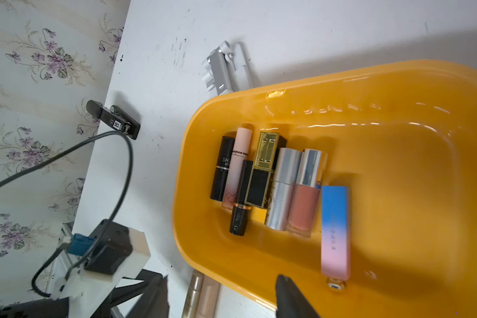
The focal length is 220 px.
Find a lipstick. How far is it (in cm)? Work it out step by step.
Pixel: (227, 144)
Endpoints: (215, 200), (228, 137)
Span in the image = √((228 - 215)² + (200 - 137)²) = 64 px
Real span ≈ 7.4 cm
Depth = focal length · real span / span in the image = 220 · 7.4 / 64 = 25.4 cm
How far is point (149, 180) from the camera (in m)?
0.40
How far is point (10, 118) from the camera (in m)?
0.52
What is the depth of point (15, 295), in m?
0.61
